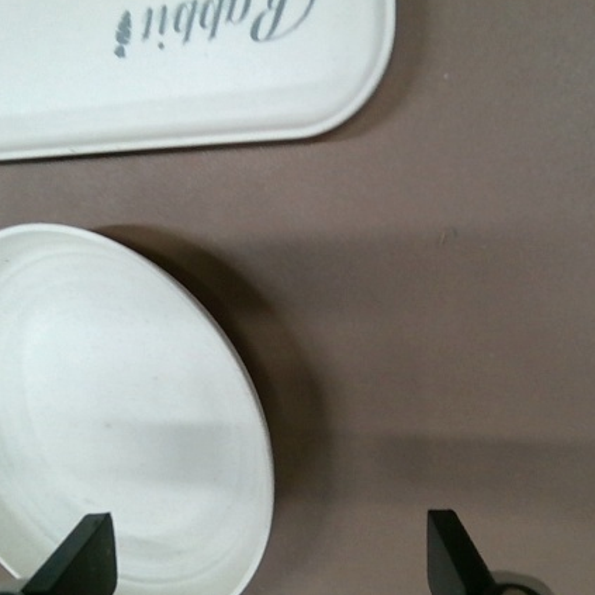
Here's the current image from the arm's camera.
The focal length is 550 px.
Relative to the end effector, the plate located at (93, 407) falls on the left.
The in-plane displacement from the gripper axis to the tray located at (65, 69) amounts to 9.0 centimetres left and 15.9 centimetres up.
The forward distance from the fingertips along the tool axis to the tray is 8.3 centimetres.
